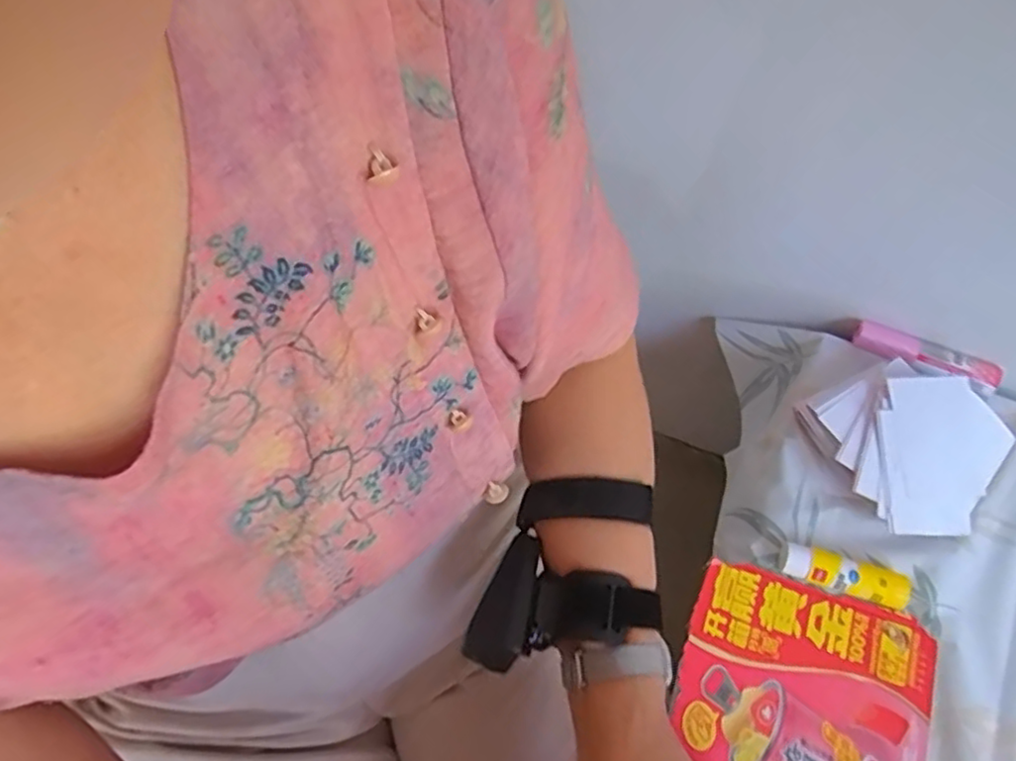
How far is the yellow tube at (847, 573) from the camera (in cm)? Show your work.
Endpoints: (785, 558), (911, 595)
Actual size ~ 11.4 cm
Size in the image = sqrt((911 - 785)**2 + (595 - 558)**2) = 131 px
Focal length ~ 650 px
Depth = focal length * actual size / size in the image = 650 * 11.4 / 131 = 56.6 cm
